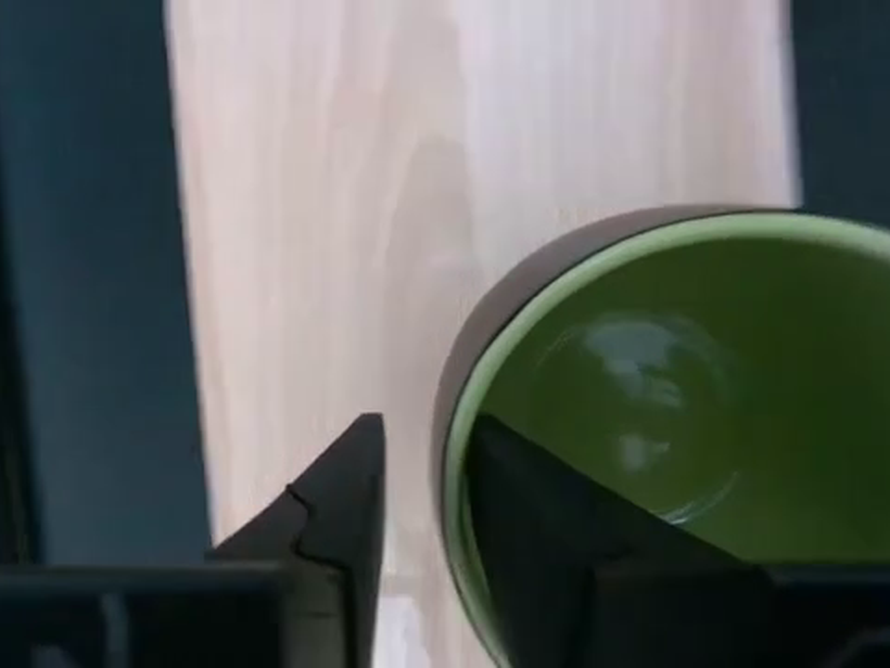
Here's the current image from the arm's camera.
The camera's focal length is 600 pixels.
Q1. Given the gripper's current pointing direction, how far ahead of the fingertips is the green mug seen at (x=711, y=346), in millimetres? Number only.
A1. 32

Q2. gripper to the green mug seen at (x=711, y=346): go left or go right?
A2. right

